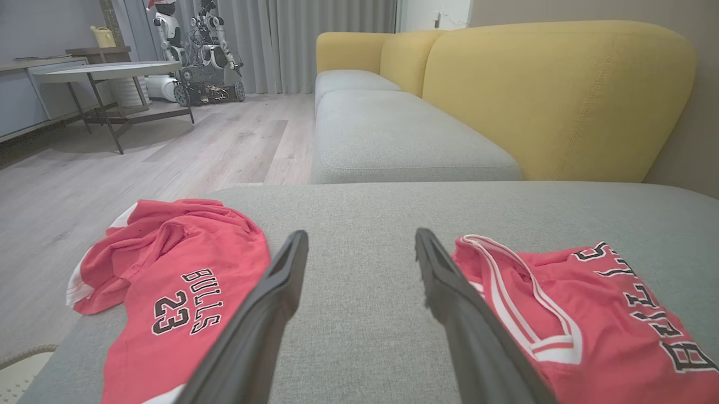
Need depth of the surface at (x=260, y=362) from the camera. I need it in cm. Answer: Approx. 6.2 cm
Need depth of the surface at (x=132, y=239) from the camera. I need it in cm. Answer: Approx. 30.7 cm
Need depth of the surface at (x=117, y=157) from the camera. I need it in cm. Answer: Approx. 156.5 cm
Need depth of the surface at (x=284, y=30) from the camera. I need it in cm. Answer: Approx. 321.4 cm
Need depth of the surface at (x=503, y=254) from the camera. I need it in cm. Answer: Approx. 27.3 cm
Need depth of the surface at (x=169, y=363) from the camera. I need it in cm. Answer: Approx. 20.7 cm
